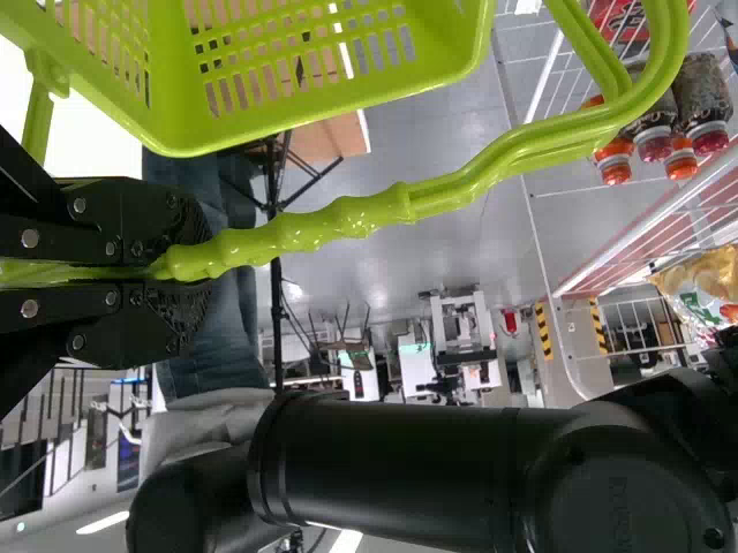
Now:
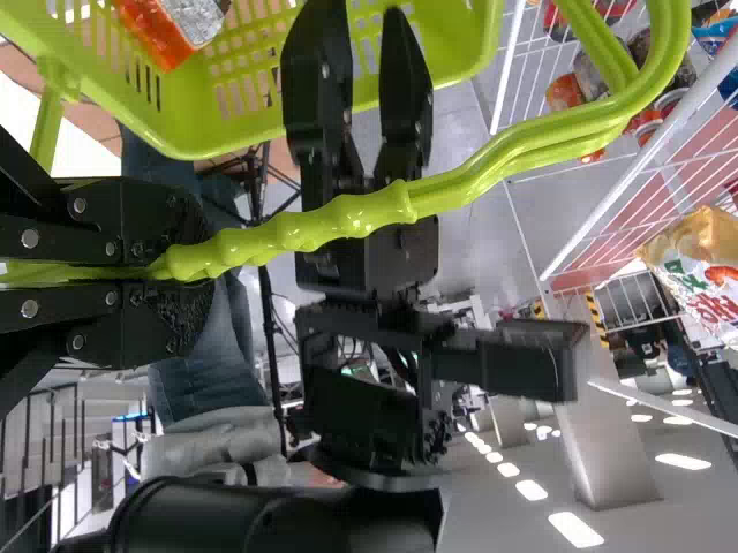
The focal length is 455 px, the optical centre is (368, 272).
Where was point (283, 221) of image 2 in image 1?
moved
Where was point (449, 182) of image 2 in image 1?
moved
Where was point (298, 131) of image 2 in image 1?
moved
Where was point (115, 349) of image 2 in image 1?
on the gripper
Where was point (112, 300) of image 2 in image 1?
on the gripper
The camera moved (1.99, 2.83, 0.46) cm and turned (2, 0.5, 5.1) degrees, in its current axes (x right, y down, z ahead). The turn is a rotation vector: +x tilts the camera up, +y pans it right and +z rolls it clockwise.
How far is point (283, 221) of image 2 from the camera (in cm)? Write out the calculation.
Same point in image 1: it moved, so can't triangulate
Depth ≈ 15.0 cm
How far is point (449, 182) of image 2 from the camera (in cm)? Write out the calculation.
Same point in image 1: it moved, so can't triangulate
Depth ≈ 15.3 cm
